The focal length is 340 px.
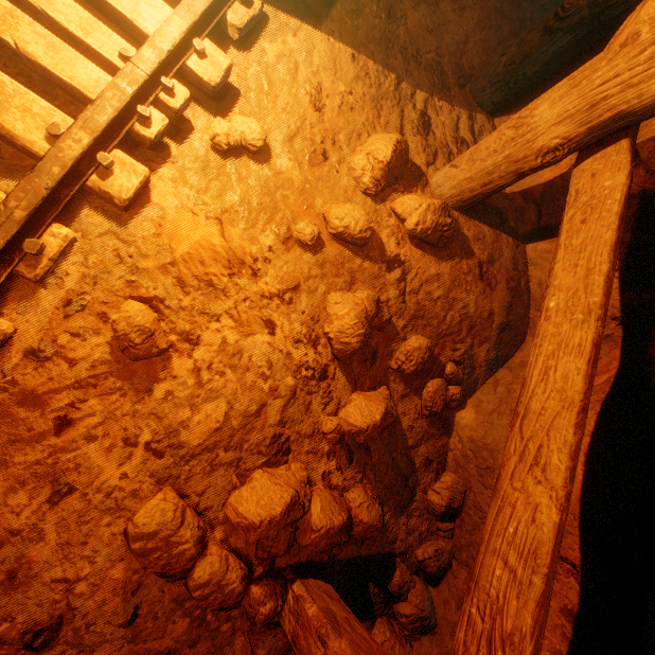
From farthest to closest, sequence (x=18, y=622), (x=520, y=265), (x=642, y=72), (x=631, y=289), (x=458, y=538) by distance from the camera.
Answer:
(x=520, y=265) > (x=458, y=538) > (x=631, y=289) > (x=642, y=72) > (x=18, y=622)

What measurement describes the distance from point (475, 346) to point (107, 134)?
2.38m

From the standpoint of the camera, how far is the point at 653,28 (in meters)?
1.33

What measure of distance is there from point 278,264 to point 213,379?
70 cm

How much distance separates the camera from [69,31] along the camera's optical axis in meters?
1.43

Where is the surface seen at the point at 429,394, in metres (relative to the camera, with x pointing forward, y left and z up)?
(2.19, -0.66, -0.43)

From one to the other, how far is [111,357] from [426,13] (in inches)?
132

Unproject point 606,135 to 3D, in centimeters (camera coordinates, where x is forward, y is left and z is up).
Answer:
(162, -134, 92)

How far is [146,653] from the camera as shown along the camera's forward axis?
4.41 feet

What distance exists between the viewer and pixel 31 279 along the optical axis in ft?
4.26

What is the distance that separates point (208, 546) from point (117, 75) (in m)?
1.98

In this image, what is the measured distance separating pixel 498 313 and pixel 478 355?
330 mm

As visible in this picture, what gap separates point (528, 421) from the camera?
51.4 inches

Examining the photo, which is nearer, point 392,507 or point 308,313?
point 308,313

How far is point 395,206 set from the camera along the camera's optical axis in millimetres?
2119

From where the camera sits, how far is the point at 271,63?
77.5 inches

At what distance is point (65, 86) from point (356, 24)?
5.87 feet

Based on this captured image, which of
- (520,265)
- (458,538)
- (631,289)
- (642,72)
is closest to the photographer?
(642,72)

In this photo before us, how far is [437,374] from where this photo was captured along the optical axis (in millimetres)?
2317

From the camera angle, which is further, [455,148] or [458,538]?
[455,148]

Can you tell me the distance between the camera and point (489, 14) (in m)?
2.95

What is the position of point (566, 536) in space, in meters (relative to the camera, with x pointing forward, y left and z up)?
(1.63, -1.14, -1.00)

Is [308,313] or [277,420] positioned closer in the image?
[277,420]
